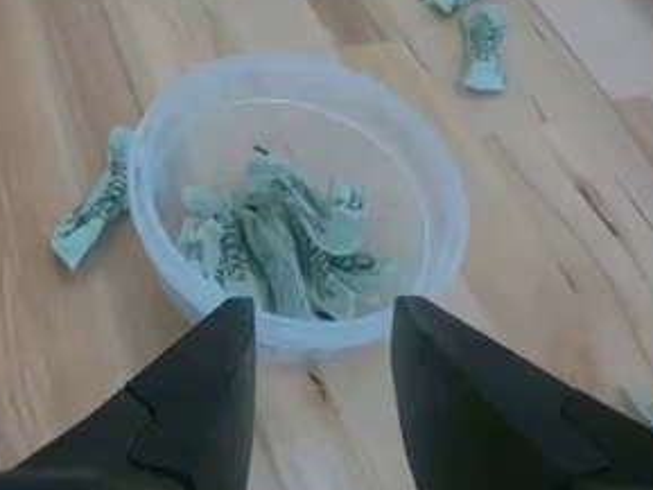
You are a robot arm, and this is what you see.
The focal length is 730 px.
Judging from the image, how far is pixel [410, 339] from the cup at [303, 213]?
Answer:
160 millimetres.
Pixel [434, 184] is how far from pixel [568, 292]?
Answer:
92 millimetres.
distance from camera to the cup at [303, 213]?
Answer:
256 millimetres.
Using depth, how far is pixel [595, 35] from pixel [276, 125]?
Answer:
217 millimetres.
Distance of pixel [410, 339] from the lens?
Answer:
99 millimetres.
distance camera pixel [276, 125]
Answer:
269 millimetres.
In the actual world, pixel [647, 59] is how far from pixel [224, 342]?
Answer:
376 millimetres.
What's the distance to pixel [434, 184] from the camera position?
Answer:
242 millimetres.
